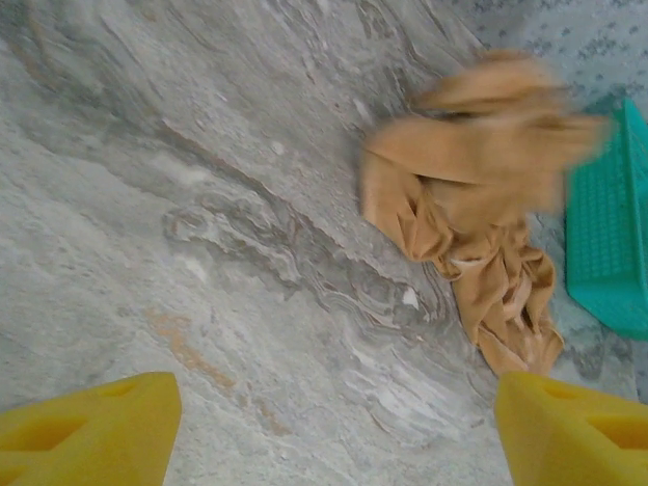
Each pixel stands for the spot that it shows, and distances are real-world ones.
**Question:** How far do you reckon the spot at [537, 316] is from the spot at [114, 35]? Answer in a sentence.
**Answer:** They're about 47.8 centimetres apart.

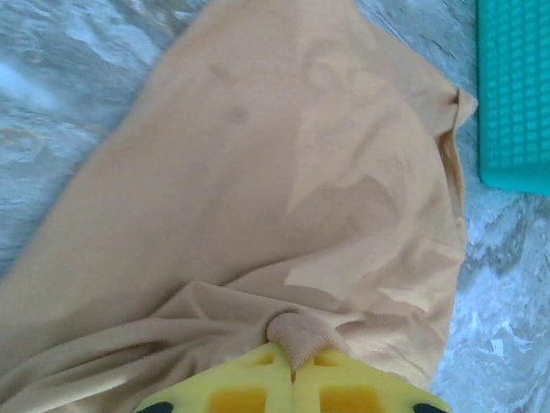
**Question:** How far do you reckon the spot at [169, 270] is from the spot at [70, 51]? Answer in a sentence.
**Answer:** They're about 11.3 centimetres apart.

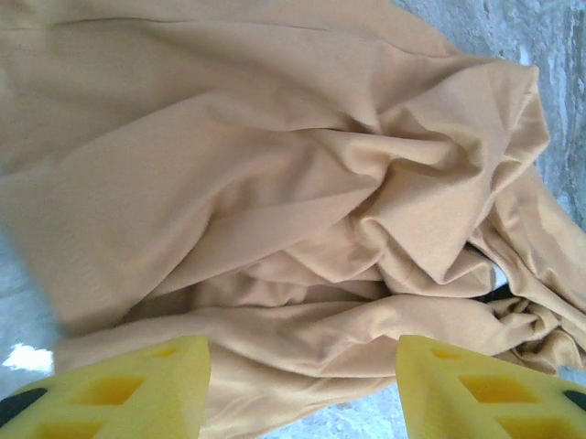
**Question:** How far do you reckon the spot at [207, 367] is from the spot at [387, 366]? Answer in a sentence.
**Answer:** They're about 14.6 centimetres apart.

